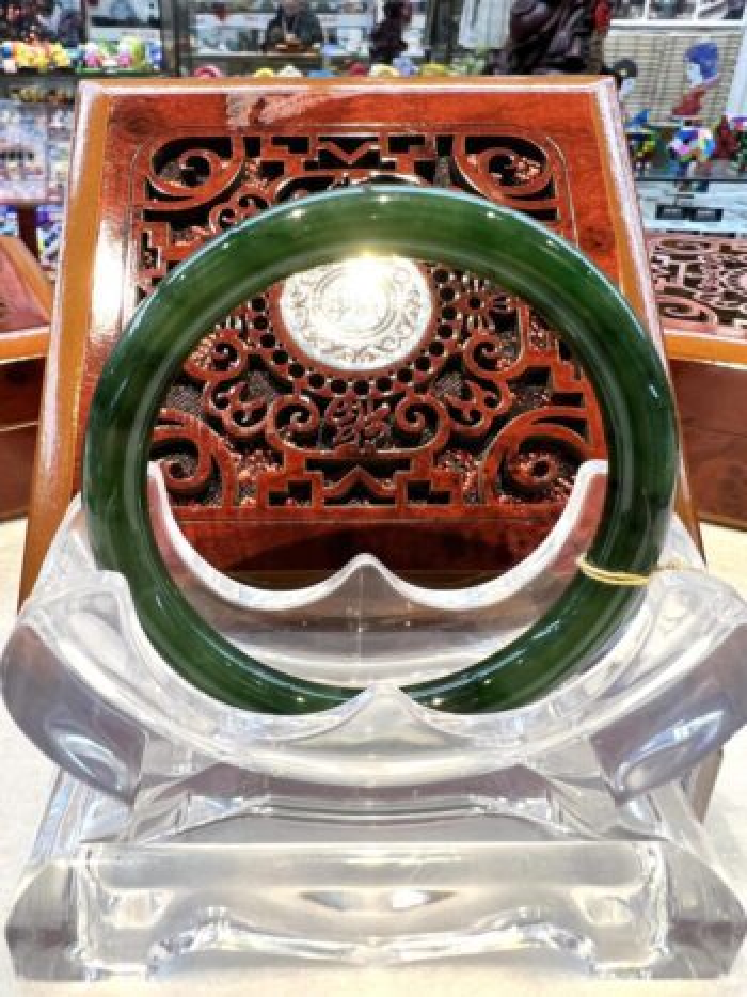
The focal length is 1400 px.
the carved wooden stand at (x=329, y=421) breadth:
9.9 cm
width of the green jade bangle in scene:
7.5 cm
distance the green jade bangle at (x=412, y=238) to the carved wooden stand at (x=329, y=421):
6.3 cm
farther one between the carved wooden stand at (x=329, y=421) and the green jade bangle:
the carved wooden stand
